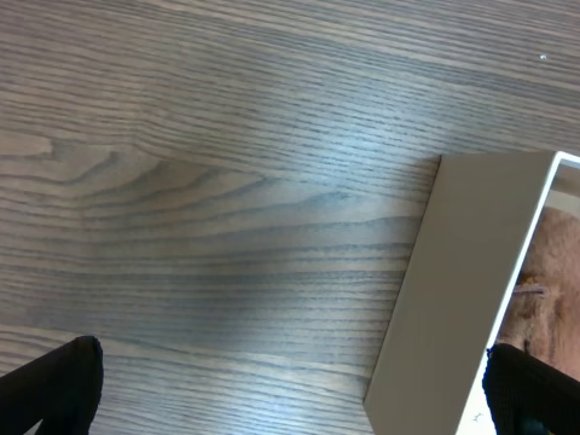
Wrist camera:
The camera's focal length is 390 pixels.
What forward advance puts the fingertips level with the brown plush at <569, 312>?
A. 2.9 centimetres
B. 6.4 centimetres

B

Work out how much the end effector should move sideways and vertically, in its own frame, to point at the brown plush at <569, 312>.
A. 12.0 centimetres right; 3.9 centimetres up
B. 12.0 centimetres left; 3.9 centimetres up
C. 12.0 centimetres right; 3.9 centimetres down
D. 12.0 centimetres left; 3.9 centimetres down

C

